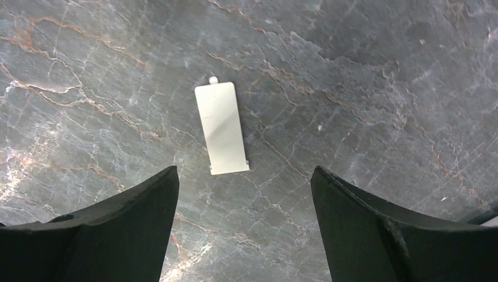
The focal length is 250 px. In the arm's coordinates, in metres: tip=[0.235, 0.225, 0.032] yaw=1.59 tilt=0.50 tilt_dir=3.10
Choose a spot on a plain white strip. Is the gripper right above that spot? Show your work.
Plain white strip: at (221, 128)
Spot straight below the gripper: (244, 152)
Gap right in the image: about -0.015 m
Gap up in the image: about 0.018 m
Image right, in the arm's axes = (cos(yaw), sin(yaw)) = (cos(1.59), sin(1.59)) = (-0.019, 1.000)
Image up, in the arm's axes = (-sin(yaw), cos(yaw)) = (-1.000, -0.019)
Move = gap right * image right + gap up * image up = -0.015 * (-0.019, 1.000) + 0.018 * (-1.000, -0.019) = (-0.018, -0.015) m
Target = tip + move = (0.235, 0.225) + (-0.018, -0.015) = (0.217, 0.210) m
Length of the move = sqrt((-0.018)^2 + (-0.015)^2) = 0.023 m
Lined up (within 0.02 m)? 0.023 >= 0.02, so no
